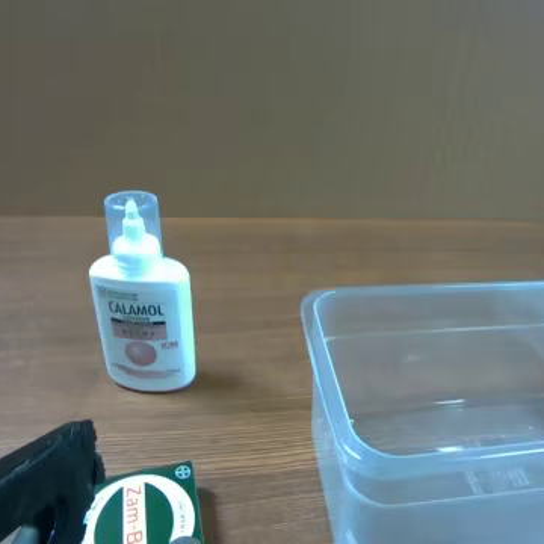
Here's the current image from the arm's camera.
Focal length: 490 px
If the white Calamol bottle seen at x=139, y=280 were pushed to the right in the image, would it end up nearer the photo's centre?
Yes.
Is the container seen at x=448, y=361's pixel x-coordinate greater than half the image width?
Yes.
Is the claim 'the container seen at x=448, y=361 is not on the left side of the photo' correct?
Yes.
